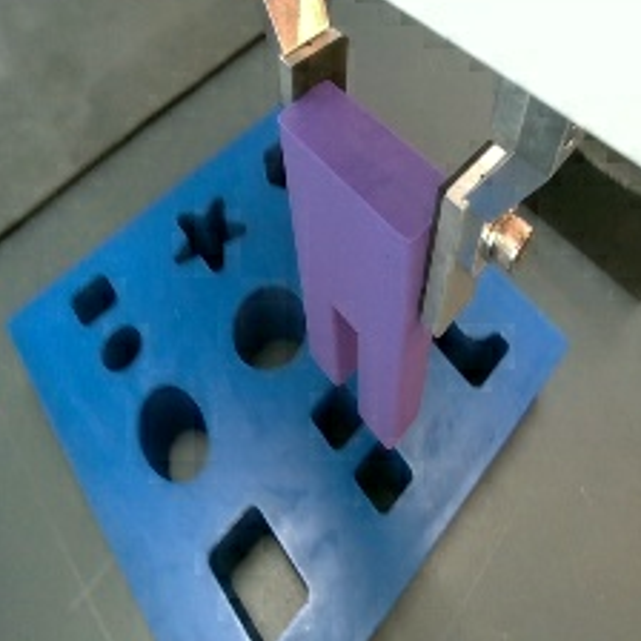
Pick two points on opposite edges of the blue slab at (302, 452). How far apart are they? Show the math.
Actual size ≈ 23.7 cm
Edges: (62, 281), (432, 546)
Apparent size = √((432 - 62)² + (546 - 281)²) = 455 px
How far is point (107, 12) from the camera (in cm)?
35.7
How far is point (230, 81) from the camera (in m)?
0.412
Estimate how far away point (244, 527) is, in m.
0.228
